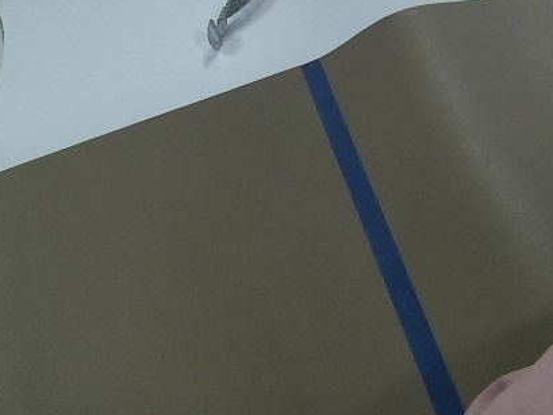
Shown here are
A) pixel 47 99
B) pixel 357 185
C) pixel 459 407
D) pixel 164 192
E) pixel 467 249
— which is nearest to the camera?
pixel 459 407

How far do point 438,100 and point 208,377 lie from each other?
6.24 inches

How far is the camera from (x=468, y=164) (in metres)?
0.268

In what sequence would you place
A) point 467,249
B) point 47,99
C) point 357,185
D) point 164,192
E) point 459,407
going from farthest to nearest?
point 47,99, point 164,192, point 357,185, point 467,249, point 459,407

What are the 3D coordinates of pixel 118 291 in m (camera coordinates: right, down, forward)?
(-0.069, 0.037, 0.280)

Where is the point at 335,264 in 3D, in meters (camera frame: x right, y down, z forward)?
(0.025, 0.024, 0.261)

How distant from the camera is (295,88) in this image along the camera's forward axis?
12.16 inches

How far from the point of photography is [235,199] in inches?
11.32

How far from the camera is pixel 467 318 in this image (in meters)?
0.238

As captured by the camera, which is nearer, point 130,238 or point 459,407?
point 459,407

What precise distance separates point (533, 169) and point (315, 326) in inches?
4.45

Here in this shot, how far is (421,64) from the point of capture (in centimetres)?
29.6

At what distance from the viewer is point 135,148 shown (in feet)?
1.031

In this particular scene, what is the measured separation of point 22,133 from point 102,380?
26.5cm

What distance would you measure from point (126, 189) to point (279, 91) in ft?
0.287

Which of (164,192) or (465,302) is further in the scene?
(164,192)

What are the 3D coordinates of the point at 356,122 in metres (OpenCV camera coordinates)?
(0.037, -0.040, 0.291)

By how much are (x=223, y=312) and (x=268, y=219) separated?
1.79 inches

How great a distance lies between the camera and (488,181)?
0.262 m

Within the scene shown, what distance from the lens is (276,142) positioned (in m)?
0.297

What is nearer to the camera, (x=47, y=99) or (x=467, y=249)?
(x=467, y=249)

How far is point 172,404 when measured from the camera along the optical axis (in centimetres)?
25.1

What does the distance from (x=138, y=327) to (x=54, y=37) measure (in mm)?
325
